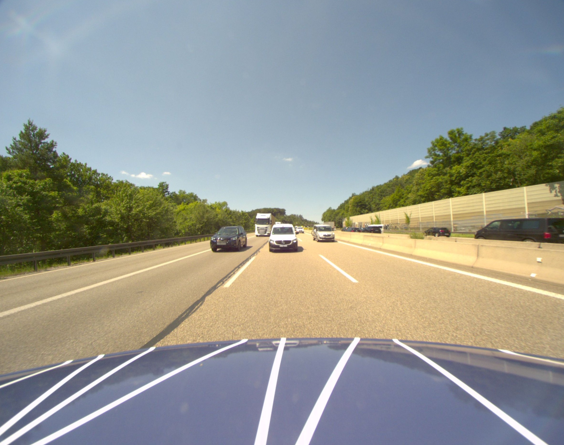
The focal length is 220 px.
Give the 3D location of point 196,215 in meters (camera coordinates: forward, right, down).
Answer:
(40.98, -16.06, -1.16)

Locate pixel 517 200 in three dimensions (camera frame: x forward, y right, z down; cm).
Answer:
(2844, 3083, -286)

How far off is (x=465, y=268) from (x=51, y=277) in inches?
585

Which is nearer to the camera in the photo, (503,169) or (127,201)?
(127,201)

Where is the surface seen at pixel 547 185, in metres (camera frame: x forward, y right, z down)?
(26.21, 32.08, -4.39)

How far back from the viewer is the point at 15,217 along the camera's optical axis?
13252 millimetres

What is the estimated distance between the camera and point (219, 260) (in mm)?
11164

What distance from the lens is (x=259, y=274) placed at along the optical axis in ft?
25.5

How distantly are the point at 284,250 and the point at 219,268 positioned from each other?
6.82 m

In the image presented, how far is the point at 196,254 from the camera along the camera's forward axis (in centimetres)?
1378

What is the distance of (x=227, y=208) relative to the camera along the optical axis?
2673 inches

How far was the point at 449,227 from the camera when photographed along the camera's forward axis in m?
35.5

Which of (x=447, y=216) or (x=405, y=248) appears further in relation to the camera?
(x=447, y=216)

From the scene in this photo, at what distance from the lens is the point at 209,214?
136ft

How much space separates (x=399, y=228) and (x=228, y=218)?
46569 mm

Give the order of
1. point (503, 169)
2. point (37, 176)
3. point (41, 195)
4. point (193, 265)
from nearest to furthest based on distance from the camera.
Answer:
point (193, 265) → point (41, 195) → point (37, 176) → point (503, 169)

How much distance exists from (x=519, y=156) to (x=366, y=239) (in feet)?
122

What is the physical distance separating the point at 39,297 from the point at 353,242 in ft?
62.7

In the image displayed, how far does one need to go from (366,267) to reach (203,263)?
24.2 ft

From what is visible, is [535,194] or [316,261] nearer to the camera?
[316,261]

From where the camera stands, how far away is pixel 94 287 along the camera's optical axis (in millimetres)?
6463

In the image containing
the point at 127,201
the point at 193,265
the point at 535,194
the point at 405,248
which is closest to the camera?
the point at 193,265

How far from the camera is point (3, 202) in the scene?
12660mm
